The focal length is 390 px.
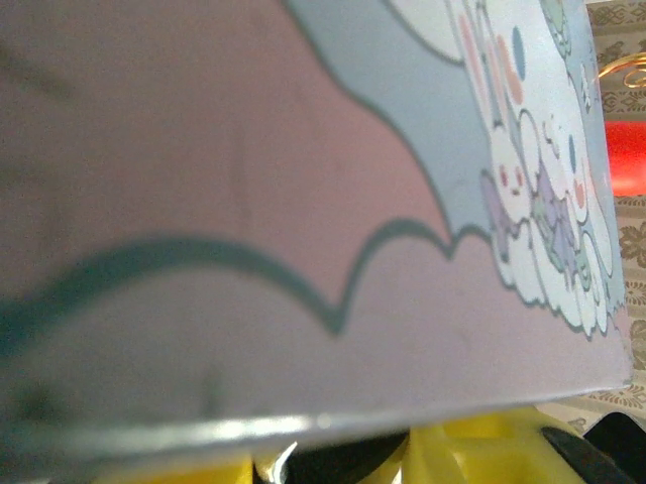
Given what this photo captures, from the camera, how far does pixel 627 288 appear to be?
55.3 cm

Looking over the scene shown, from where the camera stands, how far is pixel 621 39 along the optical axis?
59.9cm

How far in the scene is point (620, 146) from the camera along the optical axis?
1.332 feet

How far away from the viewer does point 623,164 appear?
0.406 metres

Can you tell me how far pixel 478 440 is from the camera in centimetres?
6.0

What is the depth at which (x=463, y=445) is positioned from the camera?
59mm

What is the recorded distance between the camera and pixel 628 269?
0.556 meters

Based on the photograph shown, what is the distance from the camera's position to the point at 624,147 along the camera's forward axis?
0.405 m

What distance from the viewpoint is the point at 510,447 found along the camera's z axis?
0.190 feet
